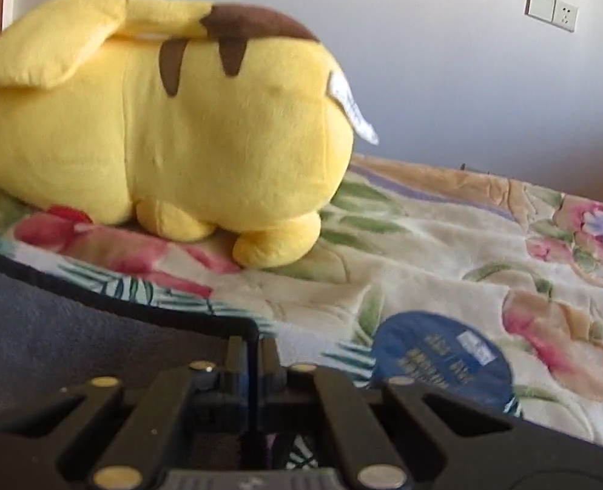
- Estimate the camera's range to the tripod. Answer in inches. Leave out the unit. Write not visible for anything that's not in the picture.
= not visible
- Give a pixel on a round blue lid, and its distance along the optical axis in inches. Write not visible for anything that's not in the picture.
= (438, 360), 7.3 inches
